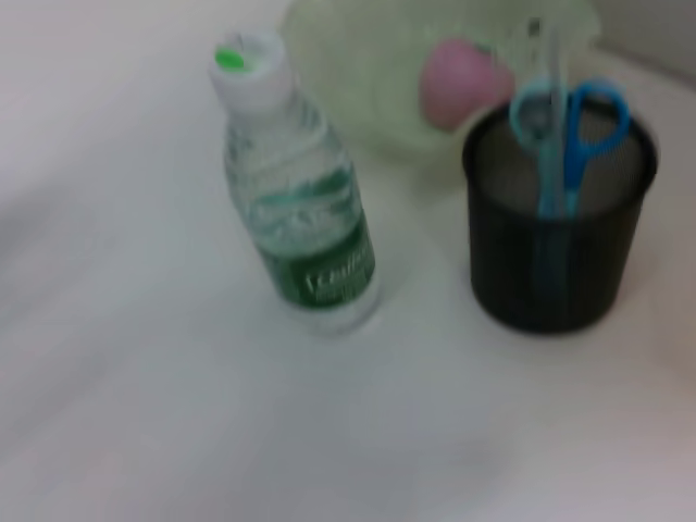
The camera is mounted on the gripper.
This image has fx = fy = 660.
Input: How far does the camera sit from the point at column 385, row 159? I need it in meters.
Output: 0.450 meters
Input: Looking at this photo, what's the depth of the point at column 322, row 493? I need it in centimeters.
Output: 32.0 centimeters
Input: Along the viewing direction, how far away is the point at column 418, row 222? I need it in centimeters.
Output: 41.2 centimeters
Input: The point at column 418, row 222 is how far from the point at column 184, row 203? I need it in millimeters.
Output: 162 millimeters
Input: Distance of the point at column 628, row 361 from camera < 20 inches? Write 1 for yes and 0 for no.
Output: 1
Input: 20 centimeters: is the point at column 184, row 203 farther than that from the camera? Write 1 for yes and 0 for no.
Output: 1
